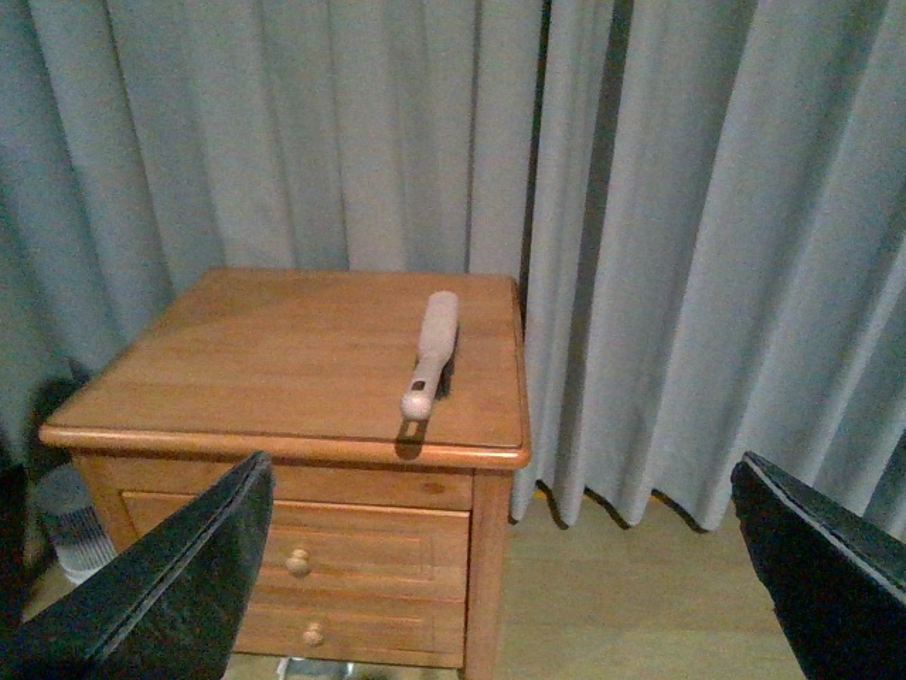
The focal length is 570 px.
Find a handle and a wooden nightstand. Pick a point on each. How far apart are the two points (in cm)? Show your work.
Handle: pixel (297, 563), depth ≈ 61.7 cm
Wooden nightstand: pixel (288, 364), depth ≈ 63.0 cm
Gap in the image plane ≈ 21.8 cm
Depth gap = 63.0 - 61.7 = 1.3 cm
Distance = sqrt(gap in the image plane^2 + depth gap^2) = sqrt(21.8^2 + 1.3^2) = 21.8 cm
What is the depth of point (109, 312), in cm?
91.0
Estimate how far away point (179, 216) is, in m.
0.848
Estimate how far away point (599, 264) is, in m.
0.801
